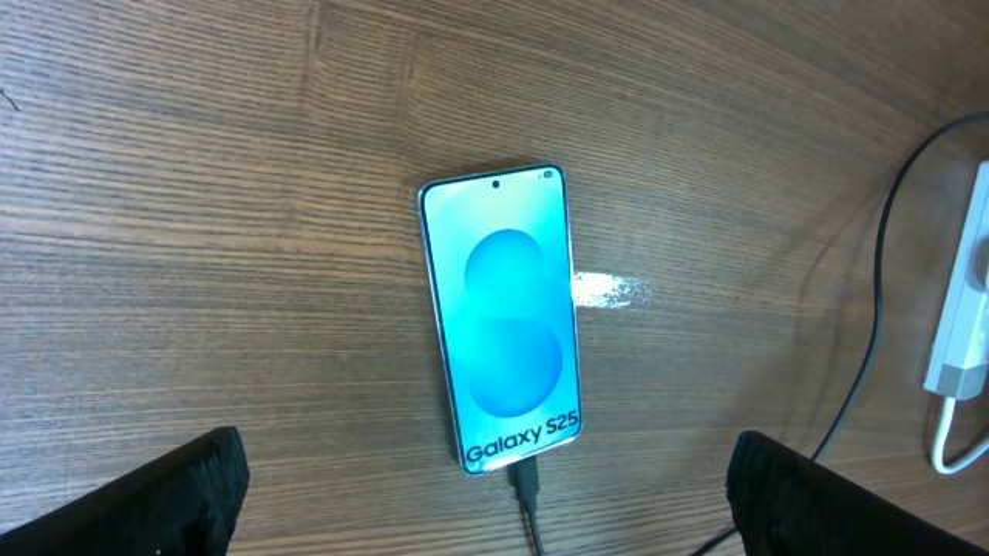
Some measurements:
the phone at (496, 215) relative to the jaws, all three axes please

Right: 0.1 cm, then up: 0.0 cm, then forward: 14.0 cm.

